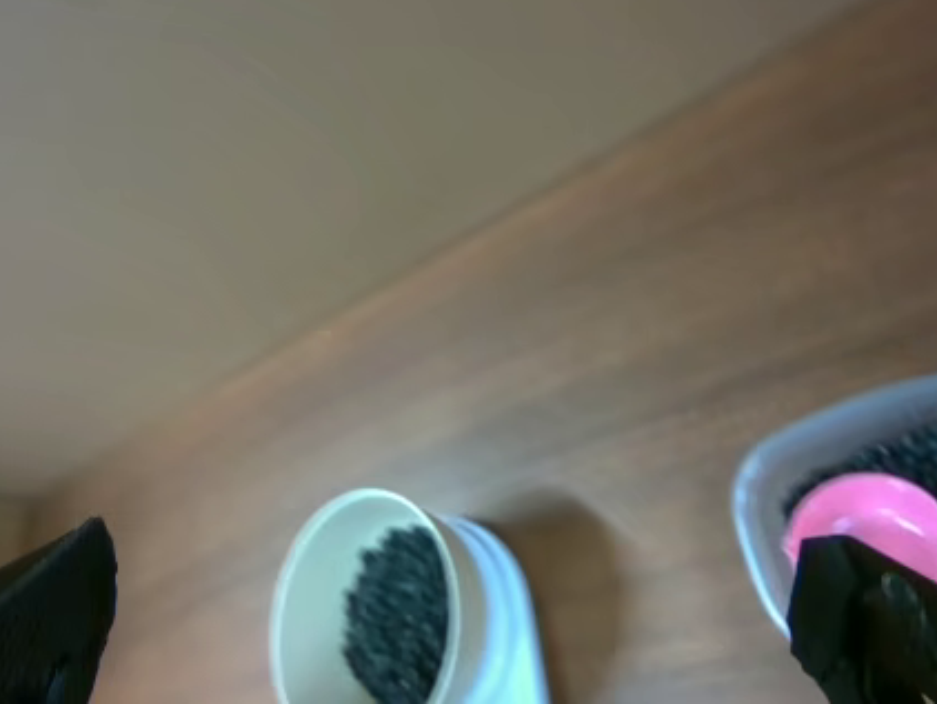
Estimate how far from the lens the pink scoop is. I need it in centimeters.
36.7 cm
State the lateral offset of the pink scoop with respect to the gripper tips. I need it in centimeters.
right by 20.9 cm
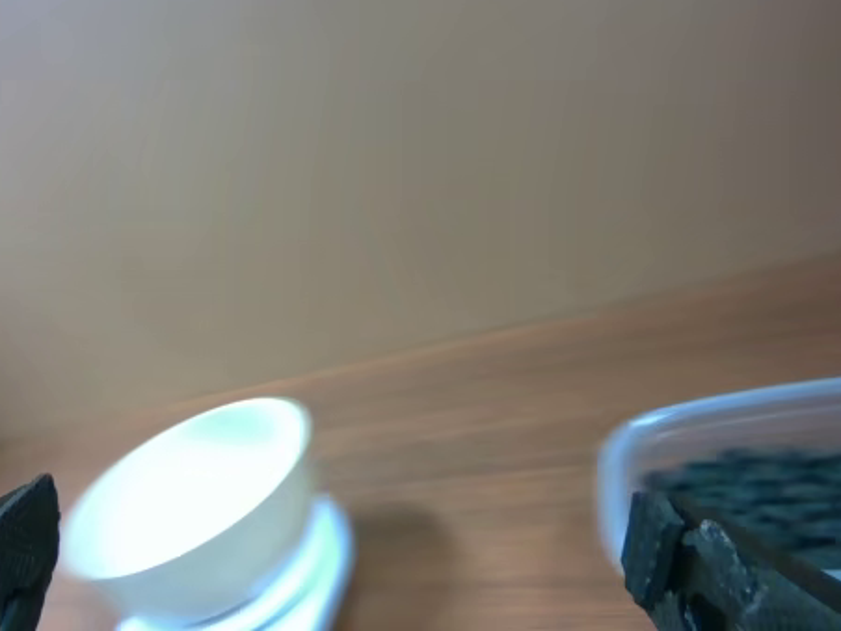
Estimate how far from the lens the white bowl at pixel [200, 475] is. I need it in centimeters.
45.8 cm
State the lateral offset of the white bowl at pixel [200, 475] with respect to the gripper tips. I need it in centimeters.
left by 11.8 cm
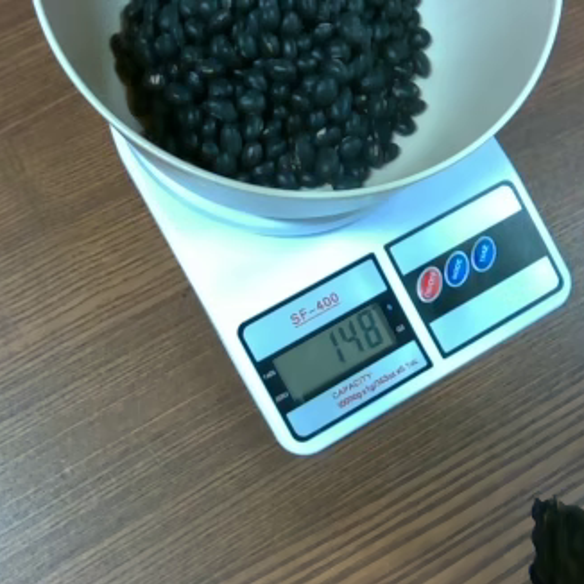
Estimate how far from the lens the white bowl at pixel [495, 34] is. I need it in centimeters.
21.0 cm
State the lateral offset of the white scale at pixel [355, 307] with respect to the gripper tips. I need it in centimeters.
right by 3.4 cm
